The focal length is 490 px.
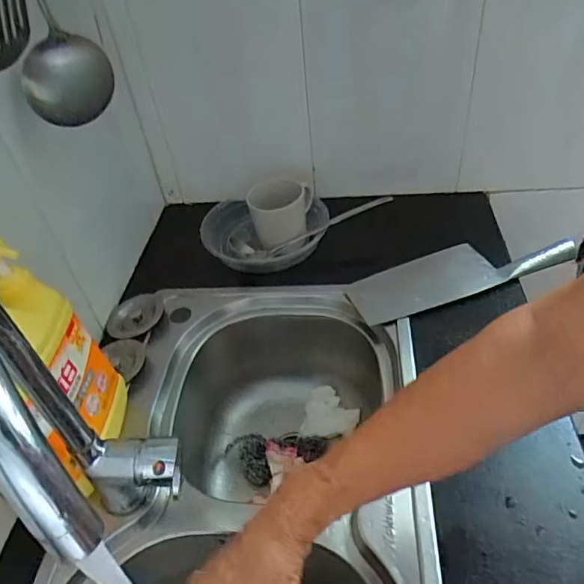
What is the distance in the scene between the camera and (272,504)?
0.345m

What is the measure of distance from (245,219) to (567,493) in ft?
1.950

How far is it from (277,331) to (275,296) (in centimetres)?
9.9

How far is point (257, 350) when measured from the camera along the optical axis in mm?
794

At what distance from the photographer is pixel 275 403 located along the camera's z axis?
78.7cm

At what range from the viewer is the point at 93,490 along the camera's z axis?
0.475 meters

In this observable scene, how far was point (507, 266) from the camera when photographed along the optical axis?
0.697 metres

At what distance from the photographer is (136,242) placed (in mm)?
928

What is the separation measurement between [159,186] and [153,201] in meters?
0.031

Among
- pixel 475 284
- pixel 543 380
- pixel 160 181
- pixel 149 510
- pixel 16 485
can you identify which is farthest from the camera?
pixel 160 181

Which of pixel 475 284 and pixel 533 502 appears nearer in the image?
pixel 533 502

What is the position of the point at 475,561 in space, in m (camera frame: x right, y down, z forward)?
(0.164, 0.242, 0.440)

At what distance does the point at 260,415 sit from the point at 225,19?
2.249ft

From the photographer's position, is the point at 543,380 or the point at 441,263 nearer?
the point at 543,380

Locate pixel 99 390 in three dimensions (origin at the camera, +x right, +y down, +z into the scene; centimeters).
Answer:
(-20.1, 10.3, 51.3)

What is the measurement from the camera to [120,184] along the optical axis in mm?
862

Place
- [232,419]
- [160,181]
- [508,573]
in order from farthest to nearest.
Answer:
[160,181] > [232,419] > [508,573]

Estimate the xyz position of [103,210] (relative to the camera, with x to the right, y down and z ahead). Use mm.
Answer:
(-339, -147, 880)

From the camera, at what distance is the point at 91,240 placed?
90.5cm

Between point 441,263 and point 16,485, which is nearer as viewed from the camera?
point 16,485

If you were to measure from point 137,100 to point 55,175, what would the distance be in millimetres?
187

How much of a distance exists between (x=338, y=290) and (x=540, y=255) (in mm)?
292

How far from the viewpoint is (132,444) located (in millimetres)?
464
